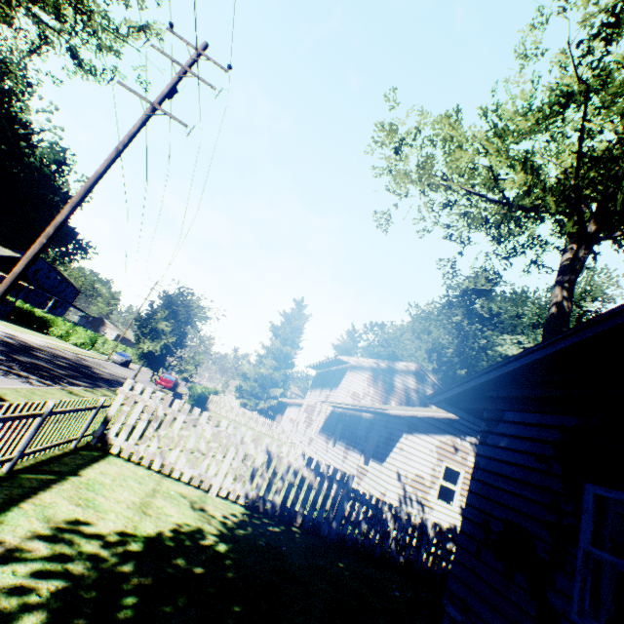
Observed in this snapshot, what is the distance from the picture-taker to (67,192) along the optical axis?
2916 inches

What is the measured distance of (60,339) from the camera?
40469mm

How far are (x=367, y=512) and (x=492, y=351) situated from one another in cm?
2536

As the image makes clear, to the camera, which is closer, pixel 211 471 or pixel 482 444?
pixel 482 444

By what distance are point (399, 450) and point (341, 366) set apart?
42.2ft

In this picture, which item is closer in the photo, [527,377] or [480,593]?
[480,593]

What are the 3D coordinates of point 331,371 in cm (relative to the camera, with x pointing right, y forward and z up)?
(169, 2778, -534)

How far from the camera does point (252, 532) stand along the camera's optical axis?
750cm

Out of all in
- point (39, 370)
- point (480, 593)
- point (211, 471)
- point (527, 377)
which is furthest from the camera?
point (39, 370)

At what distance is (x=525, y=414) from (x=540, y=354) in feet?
3.92

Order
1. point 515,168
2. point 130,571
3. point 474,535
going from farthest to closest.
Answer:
1. point 515,168
2. point 474,535
3. point 130,571

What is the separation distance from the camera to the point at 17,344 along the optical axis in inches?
798

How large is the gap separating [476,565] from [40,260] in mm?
76131

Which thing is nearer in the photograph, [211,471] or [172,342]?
[211,471]

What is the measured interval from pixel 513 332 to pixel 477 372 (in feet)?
123

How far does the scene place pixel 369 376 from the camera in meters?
23.8

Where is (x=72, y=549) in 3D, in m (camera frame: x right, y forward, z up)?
(-3.35, 4.37, -3.32)

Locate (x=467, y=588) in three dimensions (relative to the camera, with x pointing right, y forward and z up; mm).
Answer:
(2578, 5172, -4582)

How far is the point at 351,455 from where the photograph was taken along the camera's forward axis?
16.6 metres

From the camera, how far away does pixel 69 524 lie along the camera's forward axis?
4883mm

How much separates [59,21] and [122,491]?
2290 centimetres

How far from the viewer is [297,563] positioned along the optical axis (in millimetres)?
6980

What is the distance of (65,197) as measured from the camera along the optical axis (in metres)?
74.0
